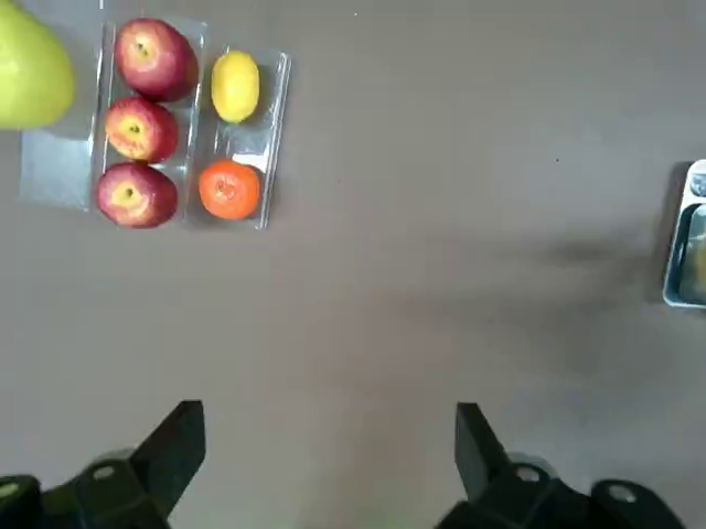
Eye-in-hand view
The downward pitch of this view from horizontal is 81 deg.
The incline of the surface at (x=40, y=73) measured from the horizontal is 77 deg.
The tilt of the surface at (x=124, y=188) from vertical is 78 deg.
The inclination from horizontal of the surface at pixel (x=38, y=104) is 81 deg.
